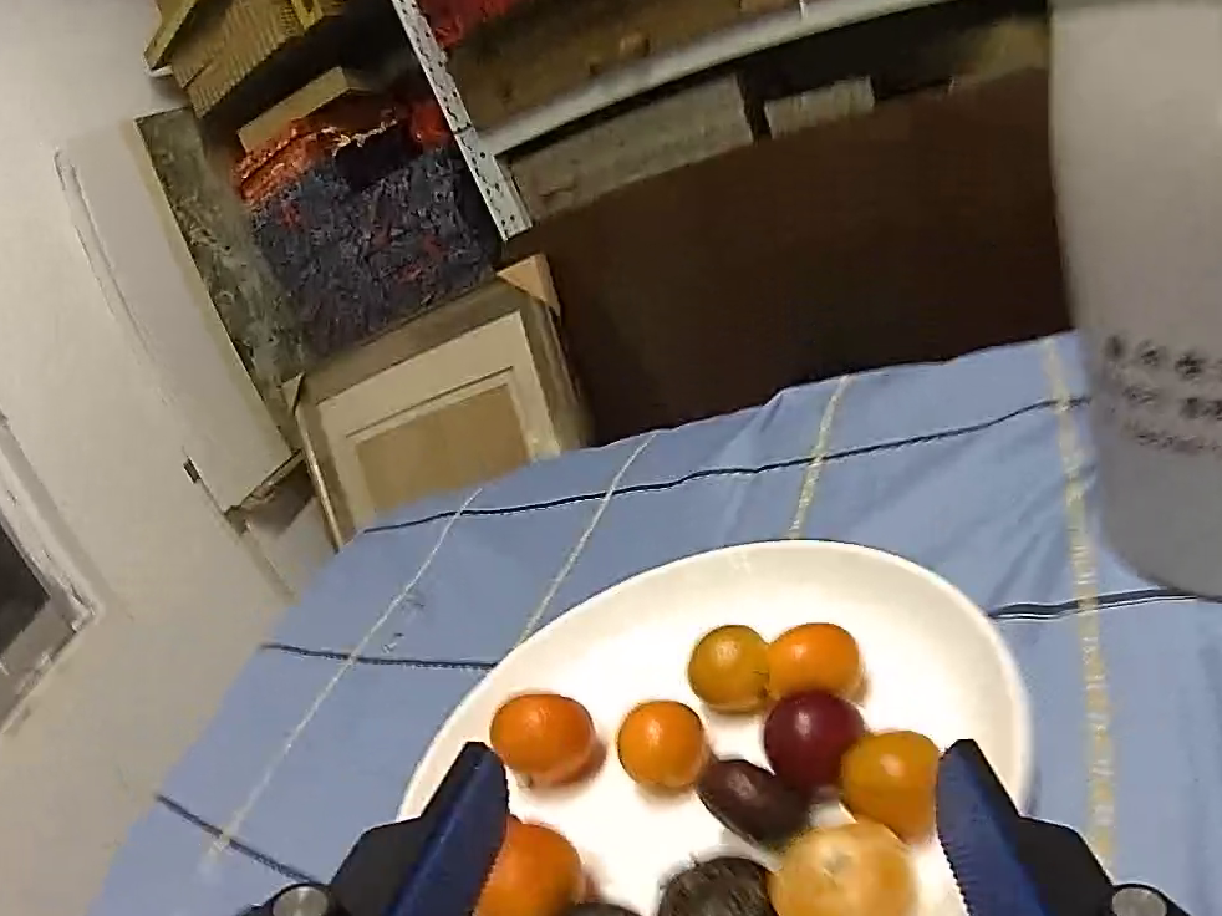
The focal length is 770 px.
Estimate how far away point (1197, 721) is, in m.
0.238
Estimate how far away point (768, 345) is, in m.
1.105
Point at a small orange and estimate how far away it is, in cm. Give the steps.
Pixel: (660, 739)
Opposite edges: (616, 746), (707, 746)
Size in the image = 707 - 616 = 91 px
Actual size ≈ 3.6 cm
Distance from the camera = focal length × actual size / size in the image = 770 × 3.6 / 91 = 30.5 cm
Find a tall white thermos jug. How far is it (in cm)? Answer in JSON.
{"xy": [1206, 161], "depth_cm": 18.8}
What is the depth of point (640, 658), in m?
0.368
